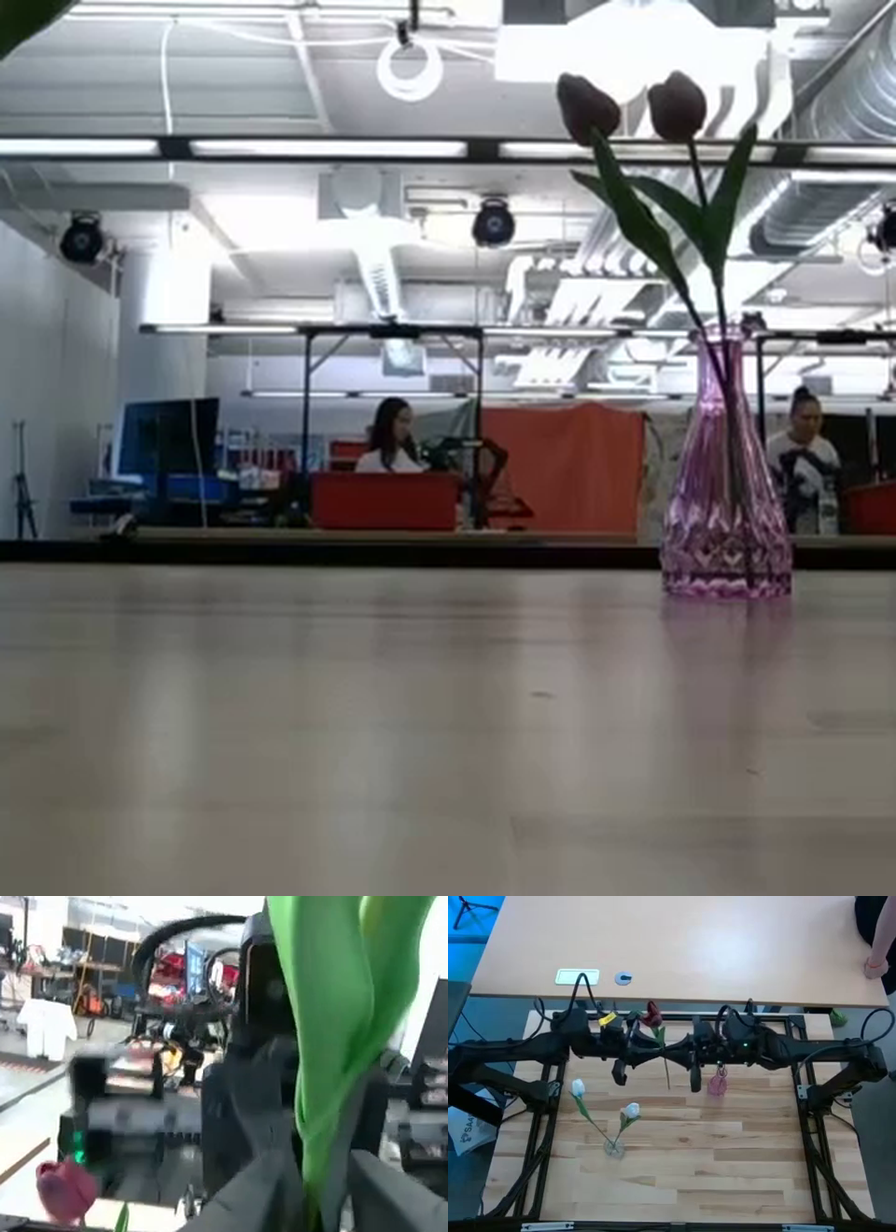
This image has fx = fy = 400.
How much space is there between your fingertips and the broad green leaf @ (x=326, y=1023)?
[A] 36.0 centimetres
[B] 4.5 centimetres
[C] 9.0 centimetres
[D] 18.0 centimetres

B

